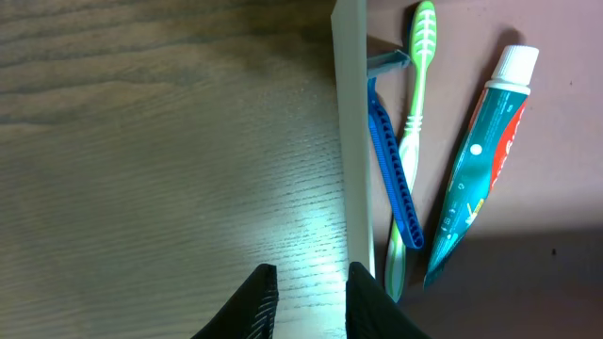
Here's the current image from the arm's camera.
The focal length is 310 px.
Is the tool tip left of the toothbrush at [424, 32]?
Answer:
Yes.
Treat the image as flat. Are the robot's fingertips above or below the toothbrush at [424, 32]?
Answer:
Below.
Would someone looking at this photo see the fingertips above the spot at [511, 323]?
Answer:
Yes.
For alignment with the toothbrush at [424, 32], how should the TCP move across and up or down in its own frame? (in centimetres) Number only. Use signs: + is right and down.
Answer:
(6.0, -6.7)
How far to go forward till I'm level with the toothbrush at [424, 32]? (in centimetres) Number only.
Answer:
9.5
